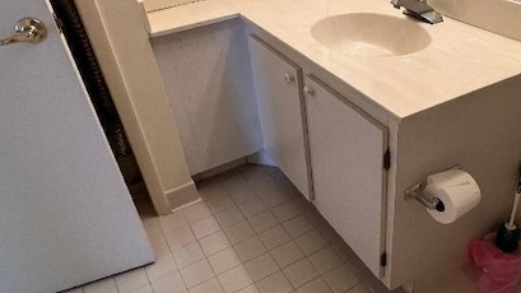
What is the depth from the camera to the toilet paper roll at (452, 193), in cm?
113.7
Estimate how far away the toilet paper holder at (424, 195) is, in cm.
116.5
